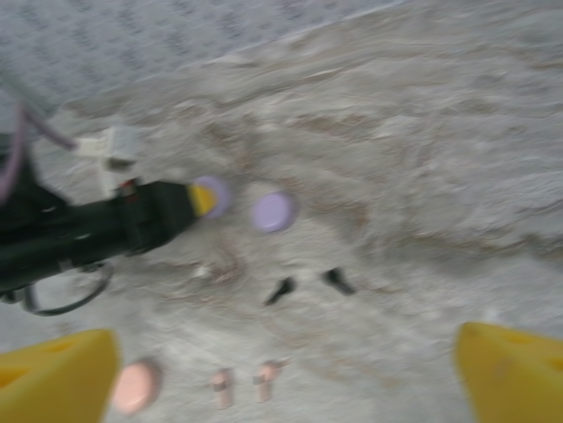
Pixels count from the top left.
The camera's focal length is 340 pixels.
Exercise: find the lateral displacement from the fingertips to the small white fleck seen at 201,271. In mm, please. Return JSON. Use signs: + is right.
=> {"right_mm": -100}
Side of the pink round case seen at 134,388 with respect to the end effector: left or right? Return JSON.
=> {"value": "left"}
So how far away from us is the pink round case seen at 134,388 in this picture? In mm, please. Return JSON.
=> {"value_mm": 355}
